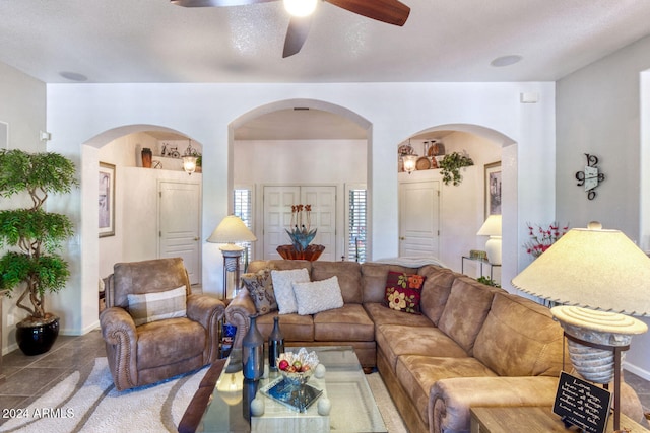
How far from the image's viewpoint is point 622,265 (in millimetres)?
1128

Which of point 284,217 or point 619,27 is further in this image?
point 284,217

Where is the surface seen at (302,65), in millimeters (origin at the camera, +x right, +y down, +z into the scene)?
(-231, -1528, 3209)

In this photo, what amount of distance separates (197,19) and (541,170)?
384 cm

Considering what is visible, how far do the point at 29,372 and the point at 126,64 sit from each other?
2977mm

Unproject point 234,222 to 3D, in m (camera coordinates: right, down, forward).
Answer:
(-0.97, 0.07, 3.41)

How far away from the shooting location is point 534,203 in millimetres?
3688

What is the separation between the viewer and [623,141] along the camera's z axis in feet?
9.43

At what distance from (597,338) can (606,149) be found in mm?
2765

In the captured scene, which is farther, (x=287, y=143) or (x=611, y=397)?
(x=287, y=143)

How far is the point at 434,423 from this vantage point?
1.51m

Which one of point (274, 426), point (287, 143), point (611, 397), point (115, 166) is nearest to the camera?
point (611, 397)

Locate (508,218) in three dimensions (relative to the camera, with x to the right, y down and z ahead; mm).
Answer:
(2205, 24, 3824)

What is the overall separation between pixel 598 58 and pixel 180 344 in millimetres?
4645

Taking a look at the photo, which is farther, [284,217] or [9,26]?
[284,217]

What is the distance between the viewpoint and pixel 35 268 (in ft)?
9.96

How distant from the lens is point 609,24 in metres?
2.51

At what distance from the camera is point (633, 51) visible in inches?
110

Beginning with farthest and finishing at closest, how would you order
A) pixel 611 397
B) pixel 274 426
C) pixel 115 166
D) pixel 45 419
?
pixel 115 166 > pixel 45 419 > pixel 274 426 > pixel 611 397

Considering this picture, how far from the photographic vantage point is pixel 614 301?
1070 millimetres

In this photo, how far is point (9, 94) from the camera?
3205 mm

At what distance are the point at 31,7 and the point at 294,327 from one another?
10.2 ft

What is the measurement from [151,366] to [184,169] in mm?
4219
